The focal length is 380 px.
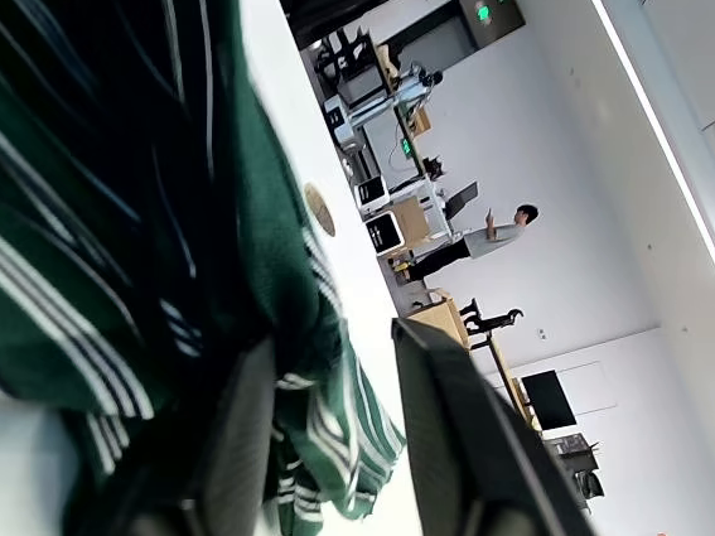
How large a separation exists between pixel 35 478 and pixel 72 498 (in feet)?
0.033

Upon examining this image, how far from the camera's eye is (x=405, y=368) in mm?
84

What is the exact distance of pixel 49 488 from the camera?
0.090 meters

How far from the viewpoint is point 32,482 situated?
0.088 meters

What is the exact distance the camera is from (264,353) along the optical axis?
79 mm

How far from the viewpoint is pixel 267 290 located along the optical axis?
0.298 ft

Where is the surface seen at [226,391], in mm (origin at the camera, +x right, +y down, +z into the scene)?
(-23, 22, 67)

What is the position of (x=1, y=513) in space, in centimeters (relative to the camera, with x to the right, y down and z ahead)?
(-8.2, 5.6, 8.2)

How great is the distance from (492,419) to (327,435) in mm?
64

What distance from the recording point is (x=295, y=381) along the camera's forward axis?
0.098m

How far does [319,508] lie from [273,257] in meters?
0.106

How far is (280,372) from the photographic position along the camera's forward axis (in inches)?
3.77

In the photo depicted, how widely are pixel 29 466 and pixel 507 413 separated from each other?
0.357 feet

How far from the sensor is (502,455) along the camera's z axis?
2.21 inches

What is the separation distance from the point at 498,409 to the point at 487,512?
16 millimetres

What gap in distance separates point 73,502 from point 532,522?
10.7 centimetres

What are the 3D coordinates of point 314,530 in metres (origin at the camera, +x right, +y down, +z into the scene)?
(-0.017, 0.102, 0.144)

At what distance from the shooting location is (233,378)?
0.071 meters
